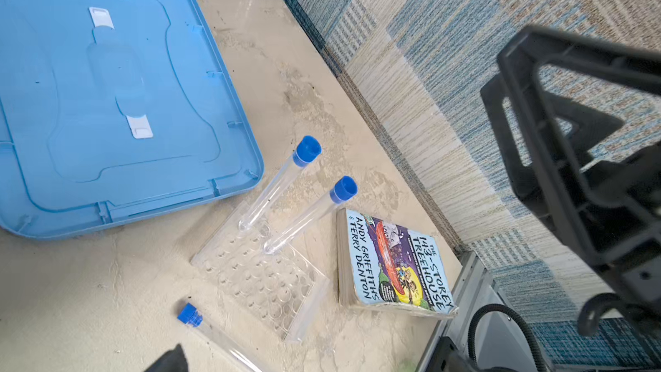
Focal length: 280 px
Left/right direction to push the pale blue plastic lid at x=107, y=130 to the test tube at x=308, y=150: right.
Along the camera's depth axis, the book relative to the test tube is farther.
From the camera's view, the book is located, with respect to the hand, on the right.
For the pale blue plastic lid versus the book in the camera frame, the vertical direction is up.
